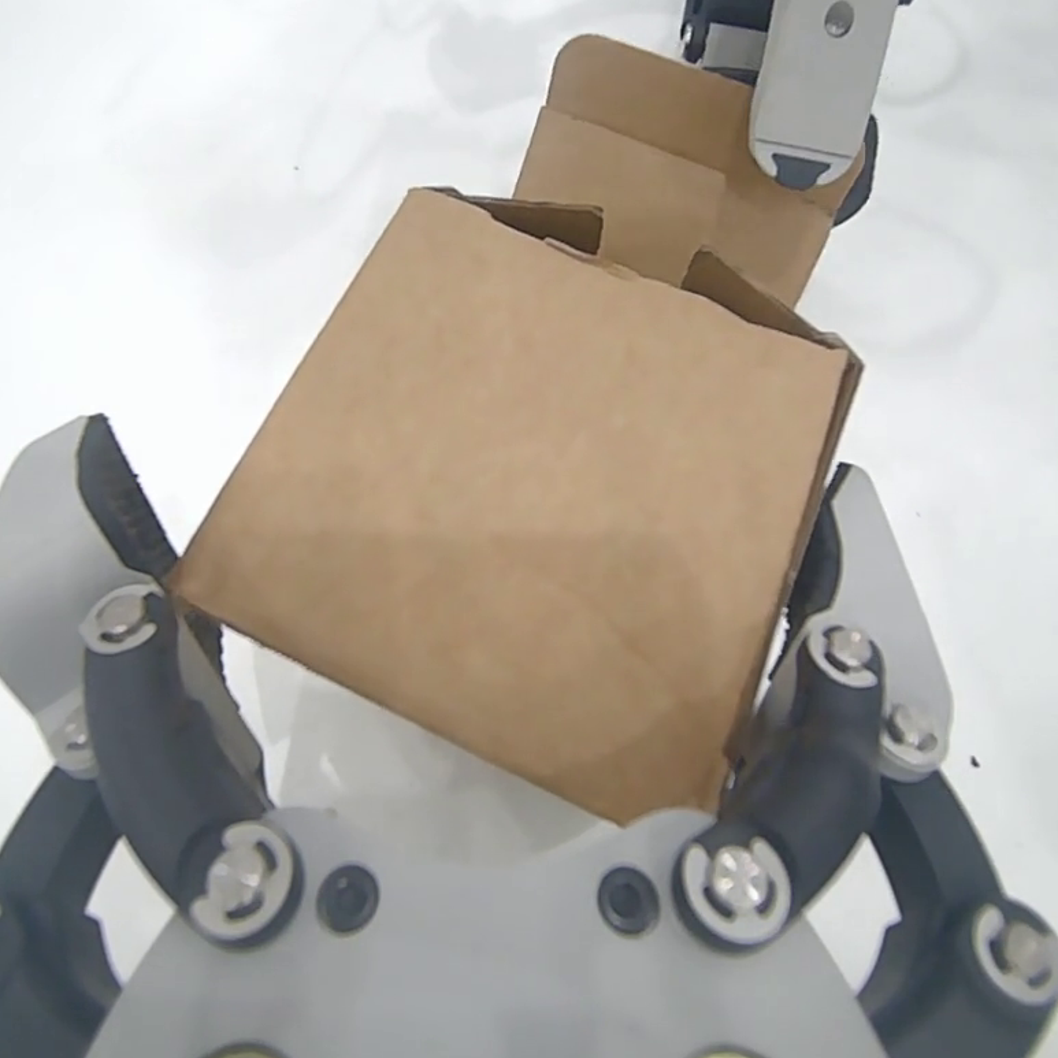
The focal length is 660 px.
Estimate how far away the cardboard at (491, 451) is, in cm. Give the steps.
Actual size ~ 8.1 cm
Endpoints: (307, 356), (782, 601)
Apparent size = sqrt((782 - 307)**2 + (601 - 356)**2) = 534 px
Distance from the camera = focal length * actual size / apparent size = 660 * 8.1 / 534 = 10.0 cm
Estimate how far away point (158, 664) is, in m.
0.08
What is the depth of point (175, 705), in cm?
7.3
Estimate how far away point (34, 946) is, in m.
0.06
